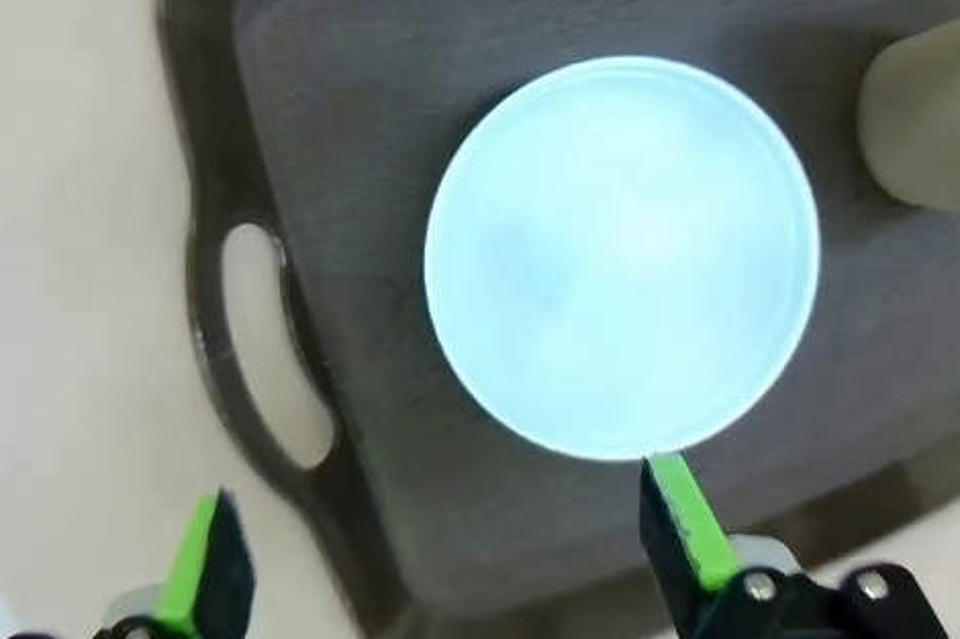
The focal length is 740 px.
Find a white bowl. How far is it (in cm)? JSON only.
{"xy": [619, 254], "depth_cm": 22.9}
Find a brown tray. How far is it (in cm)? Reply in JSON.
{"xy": [348, 15], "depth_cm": 24.3}
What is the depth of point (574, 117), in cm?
20.7
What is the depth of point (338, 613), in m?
0.263
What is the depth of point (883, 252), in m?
0.269
